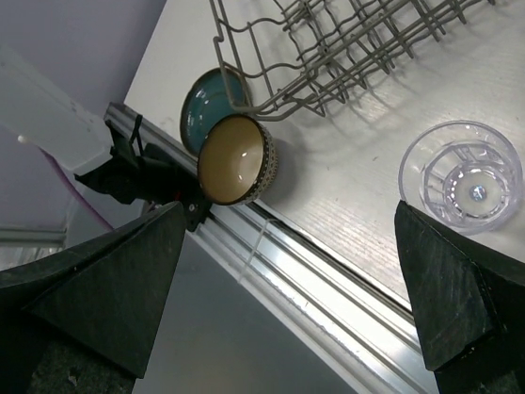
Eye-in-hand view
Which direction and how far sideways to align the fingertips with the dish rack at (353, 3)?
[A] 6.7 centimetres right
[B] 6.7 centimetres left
[A] 6.7 centimetres right
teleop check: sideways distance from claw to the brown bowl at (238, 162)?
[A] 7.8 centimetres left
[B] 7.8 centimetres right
[A] 7.8 centimetres left
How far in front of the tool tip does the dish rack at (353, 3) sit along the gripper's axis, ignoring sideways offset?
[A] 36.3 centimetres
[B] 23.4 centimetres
[A] 36.3 centimetres
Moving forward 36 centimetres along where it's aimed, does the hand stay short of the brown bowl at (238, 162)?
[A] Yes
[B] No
[B] No
